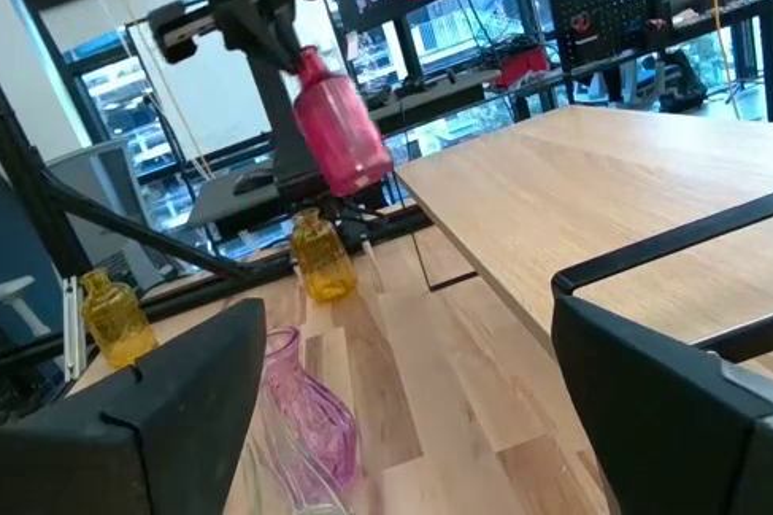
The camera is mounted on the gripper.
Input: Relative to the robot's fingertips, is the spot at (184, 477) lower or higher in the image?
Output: Lower
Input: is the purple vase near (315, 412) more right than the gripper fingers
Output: No
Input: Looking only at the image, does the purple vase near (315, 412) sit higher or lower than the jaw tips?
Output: Lower
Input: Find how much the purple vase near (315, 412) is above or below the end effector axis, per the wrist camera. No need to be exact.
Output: Down by 24cm
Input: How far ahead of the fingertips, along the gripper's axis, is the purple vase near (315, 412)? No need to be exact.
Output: ~25cm
